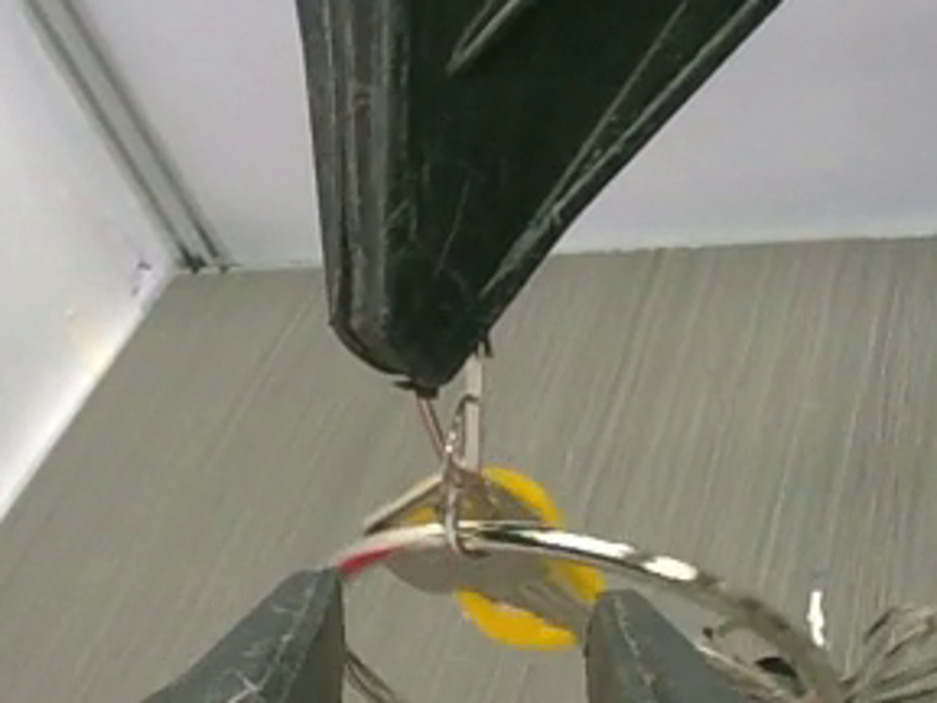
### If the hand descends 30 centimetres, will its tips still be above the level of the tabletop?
yes

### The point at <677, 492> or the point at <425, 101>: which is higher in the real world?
the point at <425, 101>

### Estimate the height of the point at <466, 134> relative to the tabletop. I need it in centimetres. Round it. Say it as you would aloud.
forty-two centimetres

